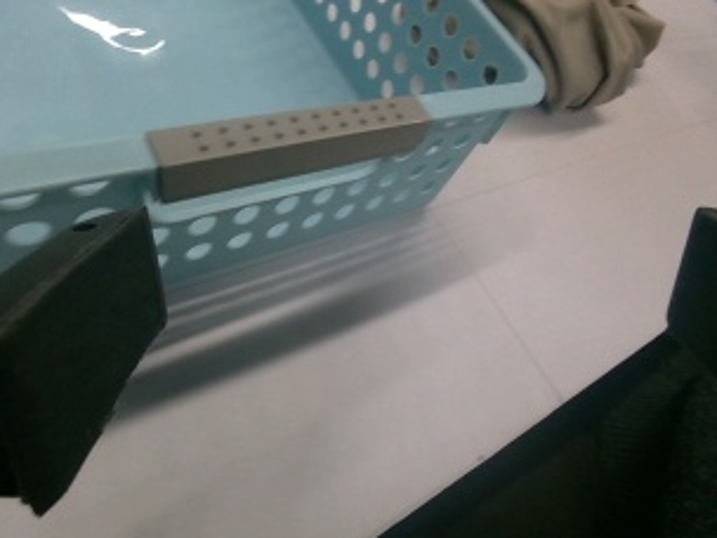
The cloth at pixel x=579, y=36 closer than the point at x=477, y=366? Write 1 for yes and 0 for no.
Answer:
0
please estimate depth for the basket at pixel x=241, y=60
Answer:
It's about 26.3 centimeters away.
Calculate the distance from the basket at pixel x=241, y=60 to the cloth at pixel x=579, y=36.
Answer:
About 18.7 centimeters apart.
Is the point at x=390, y=206 at less than 50 centimeters from the camera? Write 1 for yes and 0 for no.
Answer:
1
Determine the distance from the point at x=390, y=206 to the point at x=239, y=520.
Answer:
Around 13.3 centimeters.
Which is the far one, the point at x=395, y=187 or the point at x=239, y=520?
Answer:
The point at x=395, y=187, it's more distant.
